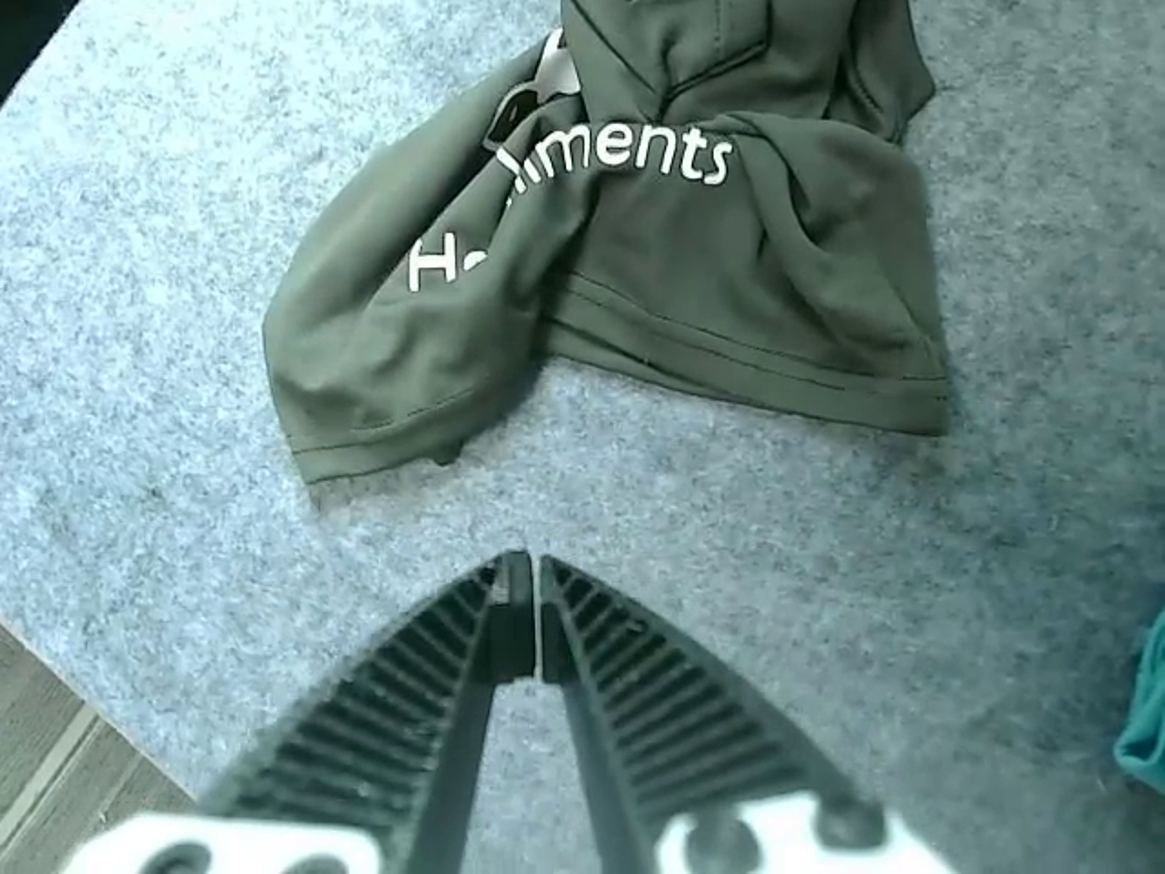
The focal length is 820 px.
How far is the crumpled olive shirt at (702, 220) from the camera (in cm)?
28.4
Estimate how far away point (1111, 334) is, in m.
0.27
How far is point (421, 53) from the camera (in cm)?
32.0
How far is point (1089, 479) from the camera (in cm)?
26.7
